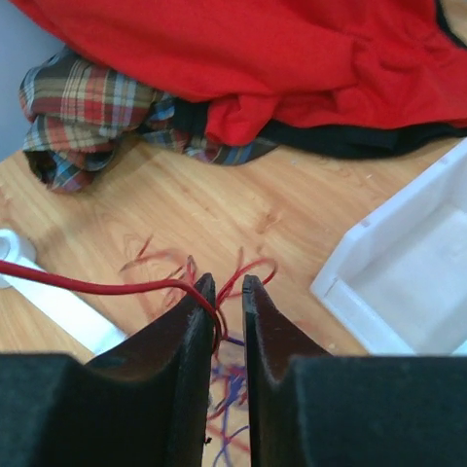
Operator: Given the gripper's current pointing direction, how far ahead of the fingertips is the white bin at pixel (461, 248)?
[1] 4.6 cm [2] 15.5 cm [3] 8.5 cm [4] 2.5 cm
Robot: [2]
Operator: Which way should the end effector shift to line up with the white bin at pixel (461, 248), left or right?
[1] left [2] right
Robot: [2]
